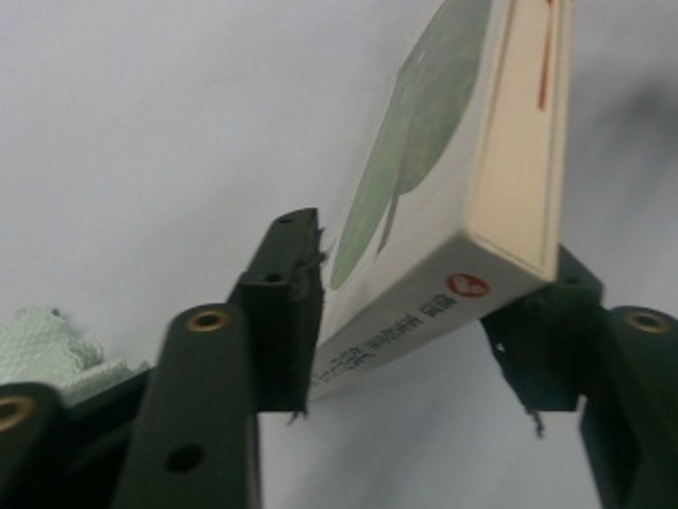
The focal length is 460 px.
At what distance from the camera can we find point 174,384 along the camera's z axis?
0.064m

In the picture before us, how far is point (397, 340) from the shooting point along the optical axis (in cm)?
10.1

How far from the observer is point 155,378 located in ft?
0.213

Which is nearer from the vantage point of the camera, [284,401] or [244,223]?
[284,401]

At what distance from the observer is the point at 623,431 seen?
0.200 feet

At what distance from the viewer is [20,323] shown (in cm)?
18.6

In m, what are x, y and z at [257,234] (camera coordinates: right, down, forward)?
(-0.036, -0.009, 0.210)

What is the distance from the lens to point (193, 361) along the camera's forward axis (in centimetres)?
6.8

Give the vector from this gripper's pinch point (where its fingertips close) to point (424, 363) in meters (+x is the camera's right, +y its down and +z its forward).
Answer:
(0.017, 0.036, 0.070)

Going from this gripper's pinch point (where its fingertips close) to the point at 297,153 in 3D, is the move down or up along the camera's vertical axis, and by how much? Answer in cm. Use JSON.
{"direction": "up", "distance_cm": 5.8}

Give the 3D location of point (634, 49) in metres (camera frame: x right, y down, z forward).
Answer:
(0.200, -0.139, 0.295)

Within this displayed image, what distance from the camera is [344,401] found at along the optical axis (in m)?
0.175

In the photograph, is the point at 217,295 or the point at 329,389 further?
the point at 217,295

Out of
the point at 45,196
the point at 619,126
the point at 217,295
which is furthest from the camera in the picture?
the point at 619,126

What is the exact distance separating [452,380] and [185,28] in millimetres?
249

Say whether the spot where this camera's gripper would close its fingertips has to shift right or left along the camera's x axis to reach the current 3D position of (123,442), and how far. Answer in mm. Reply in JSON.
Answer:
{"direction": "left", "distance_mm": 48}

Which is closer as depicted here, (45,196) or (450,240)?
(450,240)

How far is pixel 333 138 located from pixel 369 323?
159 millimetres

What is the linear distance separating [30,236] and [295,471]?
150 mm

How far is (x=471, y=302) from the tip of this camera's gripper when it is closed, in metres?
0.033

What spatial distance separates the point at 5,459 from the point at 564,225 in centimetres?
22.5

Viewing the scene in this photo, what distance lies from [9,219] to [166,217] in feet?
0.215

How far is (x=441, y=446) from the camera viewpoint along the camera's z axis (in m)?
0.168

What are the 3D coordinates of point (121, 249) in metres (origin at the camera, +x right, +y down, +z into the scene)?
(-0.093, -0.002, 0.204)

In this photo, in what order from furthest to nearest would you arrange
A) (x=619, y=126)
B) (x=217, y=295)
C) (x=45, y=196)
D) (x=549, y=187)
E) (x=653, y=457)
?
(x=619, y=126), (x=45, y=196), (x=217, y=295), (x=549, y=187), (x=653, y=457)

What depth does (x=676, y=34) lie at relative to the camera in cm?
30.5

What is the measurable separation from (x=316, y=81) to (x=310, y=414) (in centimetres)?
18.0
